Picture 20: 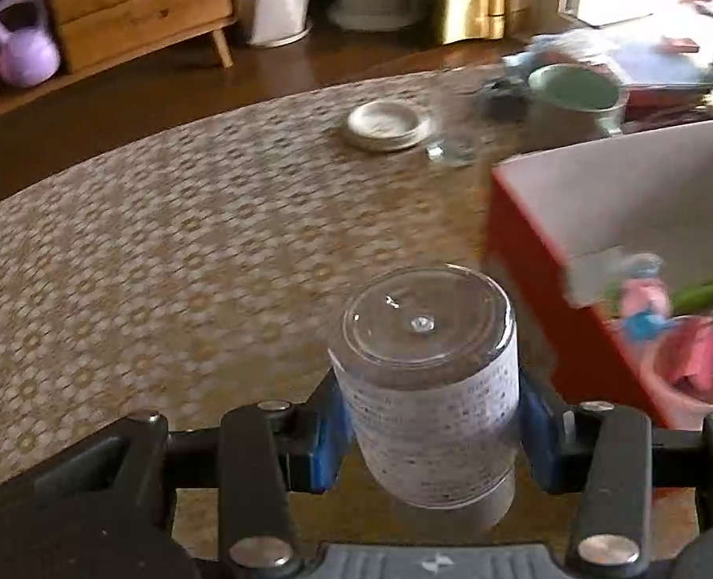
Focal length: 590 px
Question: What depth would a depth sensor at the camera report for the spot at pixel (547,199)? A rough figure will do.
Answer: 391mm

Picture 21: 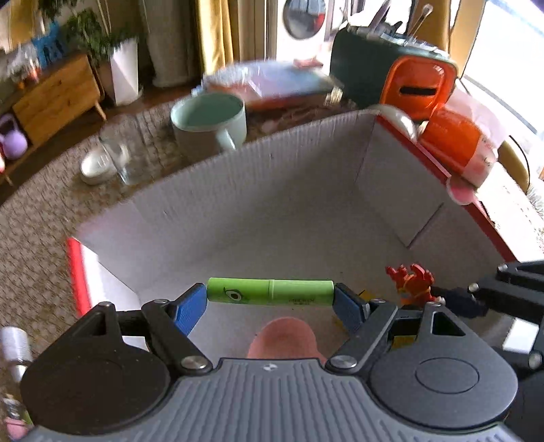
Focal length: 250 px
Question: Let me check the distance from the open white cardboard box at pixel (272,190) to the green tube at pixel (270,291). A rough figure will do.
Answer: 102mm

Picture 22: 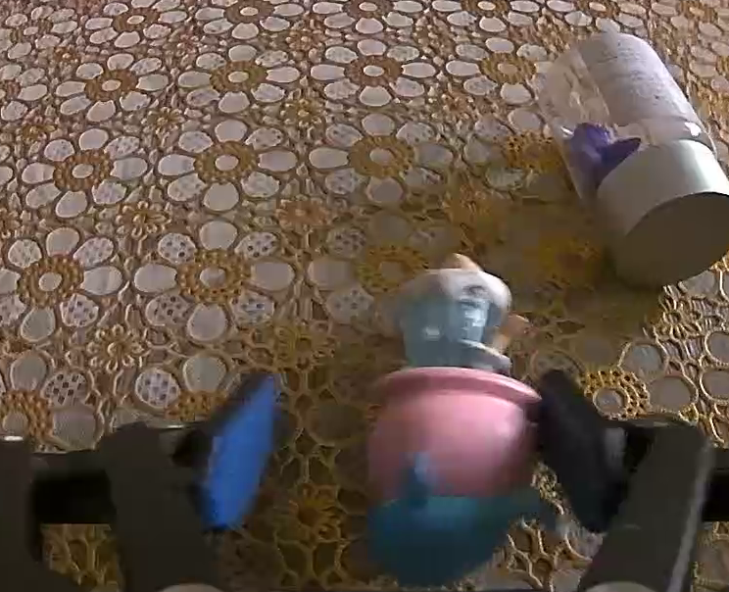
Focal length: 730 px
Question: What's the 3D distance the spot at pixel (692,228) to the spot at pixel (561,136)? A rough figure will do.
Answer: 57mm

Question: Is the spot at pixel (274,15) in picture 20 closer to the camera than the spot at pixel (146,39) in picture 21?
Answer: no

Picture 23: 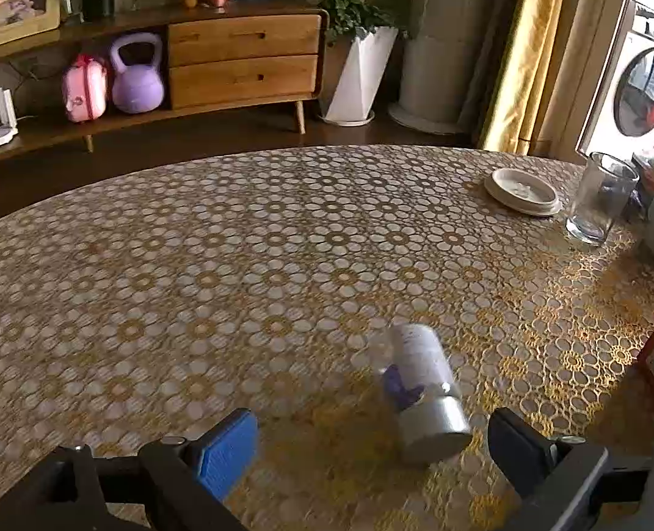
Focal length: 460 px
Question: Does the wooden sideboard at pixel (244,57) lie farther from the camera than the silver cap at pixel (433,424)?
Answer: yes

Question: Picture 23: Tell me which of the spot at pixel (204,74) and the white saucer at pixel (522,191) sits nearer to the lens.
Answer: the white saucer at pixel (522,191)

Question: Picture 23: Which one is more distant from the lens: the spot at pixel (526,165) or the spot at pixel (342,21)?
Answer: the spot at pixel (342,21)

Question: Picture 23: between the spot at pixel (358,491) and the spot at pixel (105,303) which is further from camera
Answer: the spot at pixel (105,303)

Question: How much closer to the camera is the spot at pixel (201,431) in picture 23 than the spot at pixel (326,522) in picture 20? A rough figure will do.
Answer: 100mm

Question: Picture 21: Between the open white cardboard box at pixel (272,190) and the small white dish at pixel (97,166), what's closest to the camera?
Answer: the open white cardboard box

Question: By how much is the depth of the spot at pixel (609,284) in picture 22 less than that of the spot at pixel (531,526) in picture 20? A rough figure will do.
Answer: 119mm

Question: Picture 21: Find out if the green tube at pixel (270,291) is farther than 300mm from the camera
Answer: no

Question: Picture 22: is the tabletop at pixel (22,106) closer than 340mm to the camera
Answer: yes

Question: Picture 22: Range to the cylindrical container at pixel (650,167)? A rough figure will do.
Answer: 172mm

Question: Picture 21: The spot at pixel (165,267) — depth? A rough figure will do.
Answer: 218mm

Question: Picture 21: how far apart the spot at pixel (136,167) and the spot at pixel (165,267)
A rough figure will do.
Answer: 154mm

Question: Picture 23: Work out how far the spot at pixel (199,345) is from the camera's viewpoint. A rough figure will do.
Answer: 274mm

